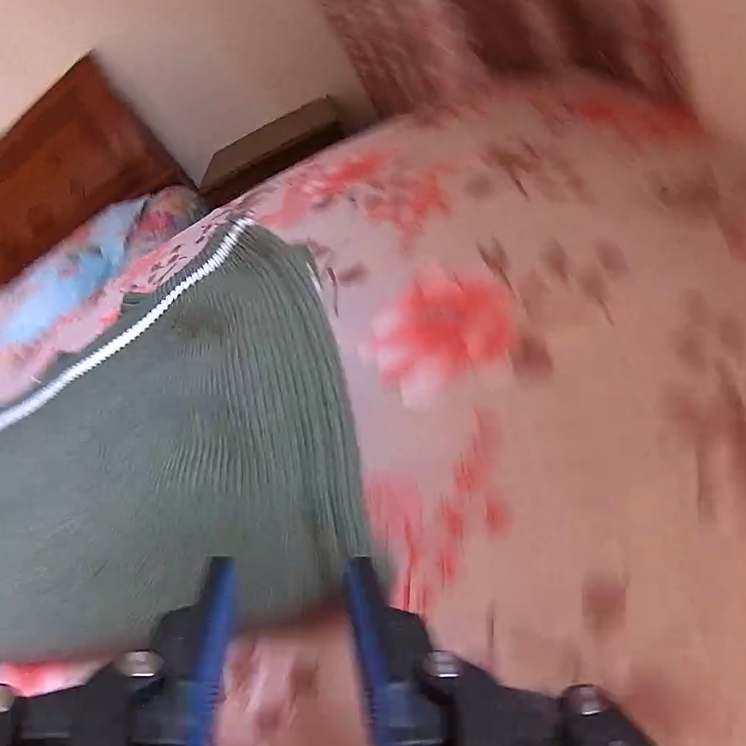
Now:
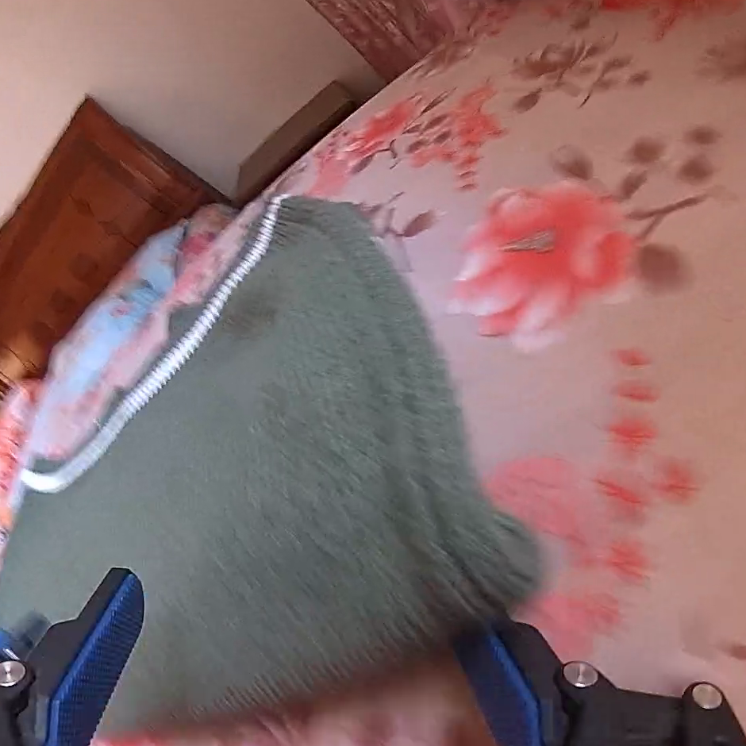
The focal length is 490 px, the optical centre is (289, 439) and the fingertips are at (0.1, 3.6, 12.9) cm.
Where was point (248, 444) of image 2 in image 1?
[180, 433]
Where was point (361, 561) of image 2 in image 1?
[273, 548]
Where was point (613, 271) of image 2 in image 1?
[494, 354]
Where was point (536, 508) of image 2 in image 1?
[391, 520]
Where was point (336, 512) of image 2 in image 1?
[254, 507]
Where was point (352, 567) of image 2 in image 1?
[265, 550]
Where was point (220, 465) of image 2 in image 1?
[151, 445]
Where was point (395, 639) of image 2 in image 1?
[289, 604]
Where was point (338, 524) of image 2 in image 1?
[255, 516]
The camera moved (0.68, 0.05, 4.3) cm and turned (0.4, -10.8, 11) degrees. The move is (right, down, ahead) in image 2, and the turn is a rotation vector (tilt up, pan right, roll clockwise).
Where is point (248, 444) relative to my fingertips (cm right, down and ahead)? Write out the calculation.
Match in image 1: (180, 433)
Lens distortion: too large to triangulate
Depth by eye ≈ 19.4 cm
Right of the camera = (x - centre x) * depth / focal length = (248 - 289) * 19.4 / 490 = -1.6 cm
Down from the camera = (y - centre y) * depth / focal length = (444 - 439) * 19.4 / 490 = 0.2 cm
Offset = (right, down, depth) - fingertips = (-1.6, 0.2, 19.4) - (0.1, 3.6, 12.9) = (-1.7, -3.4, 6.5) cm
Between the fingers? no
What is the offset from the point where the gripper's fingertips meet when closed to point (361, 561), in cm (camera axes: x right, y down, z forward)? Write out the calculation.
Match in image 1: (273, 548)
Lens distortion: too large to triangulate
Depth by eye ≈ 13.7 cm
Right of the camera = (x - centre x) * depth / focal length = (361 - 289) * 13.7 / 490 = 2.0 cm
Down from the camera = (y - centre y) * depth / focal length = (561 - 439) * 13.7 / 490 = 3.4 cm
Offset = (right, down, depth) - fingertips = (2.0, 3.4, 13.7) - (0.1, 3.6, 12.9) = (1.9, -0.2, 0.8) cm
Between the fingers? maybe
